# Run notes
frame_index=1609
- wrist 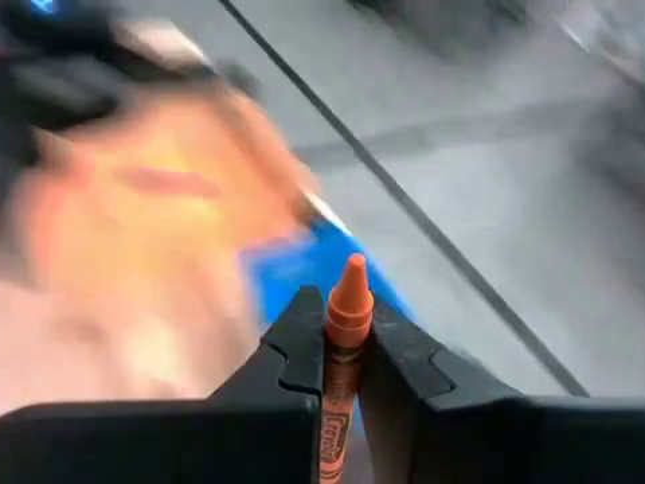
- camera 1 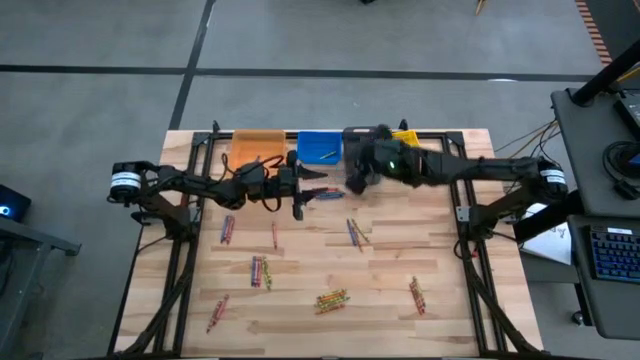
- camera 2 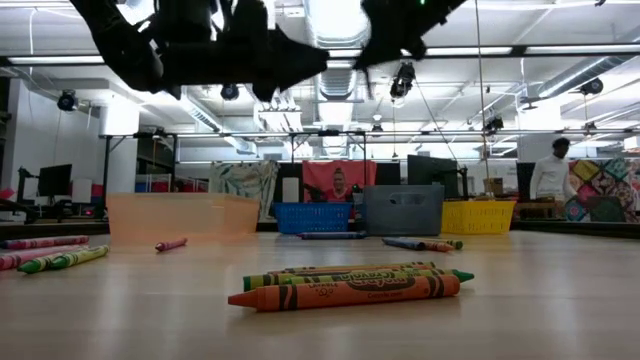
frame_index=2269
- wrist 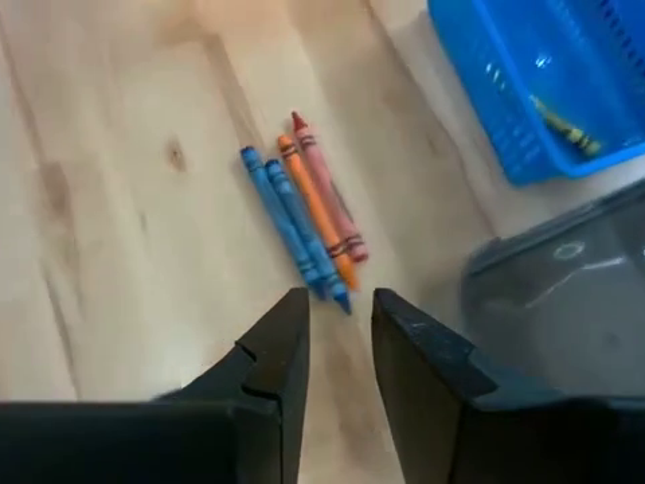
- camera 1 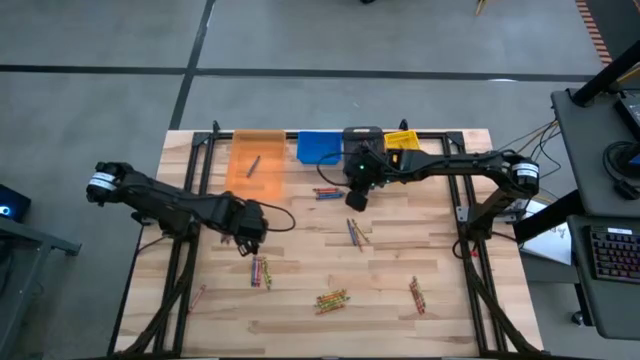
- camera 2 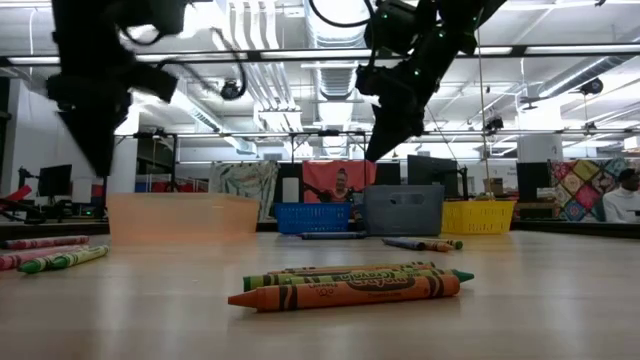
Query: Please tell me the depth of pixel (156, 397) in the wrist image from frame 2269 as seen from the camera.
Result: Roughly 0.21 m from the viewpoint.
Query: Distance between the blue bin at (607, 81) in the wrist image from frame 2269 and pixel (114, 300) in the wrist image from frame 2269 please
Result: Around 0.30 m, point to point.
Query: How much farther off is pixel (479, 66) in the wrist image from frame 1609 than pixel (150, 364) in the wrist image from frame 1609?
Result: 2.80 m behind.
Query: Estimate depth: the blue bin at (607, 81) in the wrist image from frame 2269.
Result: Approximately 0.26 m.
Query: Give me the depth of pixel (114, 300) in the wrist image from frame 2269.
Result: Somewhere near 0.22 m.
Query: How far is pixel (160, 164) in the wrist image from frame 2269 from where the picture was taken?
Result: The camera is 0.24 m from pixel (160, 164) in the wrist image from frame 2269.
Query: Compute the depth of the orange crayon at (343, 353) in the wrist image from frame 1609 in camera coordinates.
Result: Its depth is about 0.08 m.
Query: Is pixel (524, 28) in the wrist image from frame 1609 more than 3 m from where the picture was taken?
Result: yes
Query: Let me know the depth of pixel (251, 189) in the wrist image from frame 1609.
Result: 0.51 m.
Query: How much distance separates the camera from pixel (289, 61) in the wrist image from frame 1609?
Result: Roughly 2.47 m from the viewpoint.
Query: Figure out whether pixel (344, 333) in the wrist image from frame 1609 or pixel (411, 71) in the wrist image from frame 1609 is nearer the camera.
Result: That's pixel (344, 333) in the wrist image from frame 1609.
